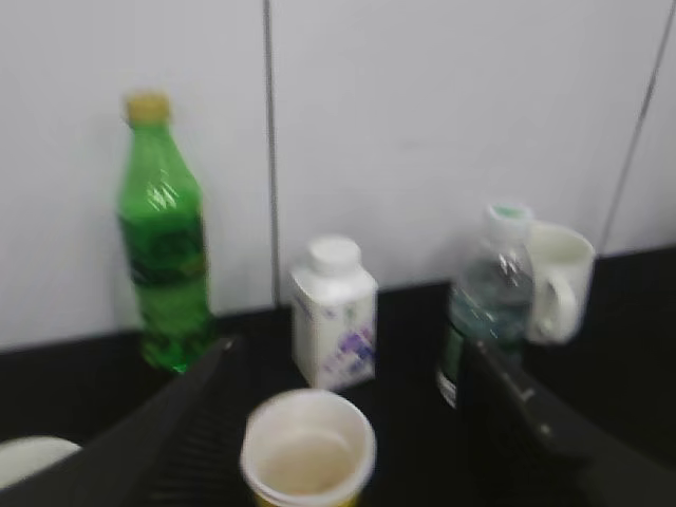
> What's the straight distance from the point at x=623, y=402 over to the point at x=165, y=170?
[1] 130 cm
[2] 70 cm
[3] 38 cm
[4] 240 cm
[3] 38 cm
> The point at x=48, y=190 to the point at x=423, y=340, how far?
[1] 33 cm
[2] 56 cm
[1] 33 cm
> Estimate depth: the point at x=581, y=261.
[1] 45 cm
[2] 89 cm
[1] 45 cm
> I want to know how far the point at x=581, y=261 is from the point at x=174, y=153.
[1] 12 cm
[2] 20 cm
[3] 35 cm
[4] 7 cm
[3] 35 cm
> Please tell me the depth of the point at x=425, y=393 as seen from the camera.
[1] 40 cm
[2] 19 cm
[1] 40 cm
> How far from the camera would you say the point at x=48, y=190 is?
[1] 20 cm
[2] 5 cm
[3] 40 cm
[4] 10 cm
[3] 40 cm
